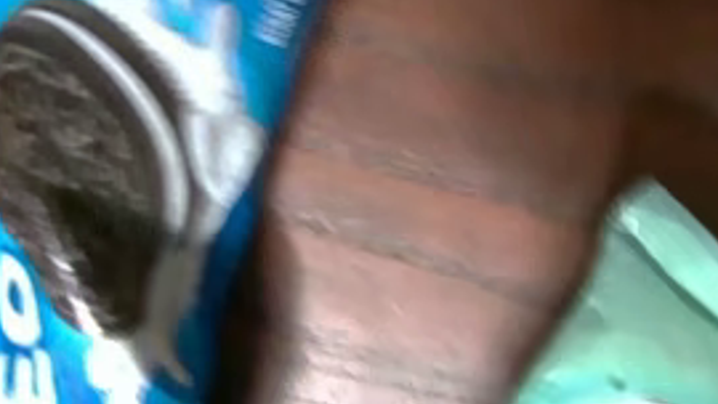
Input: Determine whether the spot at pixel (386, 17) or the spot at pixel (160, 83) is closer to the camera.
Output: spot at pixel (160, 83)
Input: Determine whether the spot at pixel (65, 259) or the spot at pixel (469, 205) is closer to the camera.
Output: spot at pixel (65, 259)
Input: Measure the straight-line distance from the spot at pixel (65, 259) to the spot at pixel (469, 205). (in cm) Digits only.
Output: 6.5
Input: Give an estimate of the distance between the spot at pixel (219, 213) and the spot at pixel (612, 235). (in cm) Digits only.
Output: 6.0
Input: Does the spot at pixel (612, 235) fall at a range of less than 5.5 centimeters from the camera?
Output: No
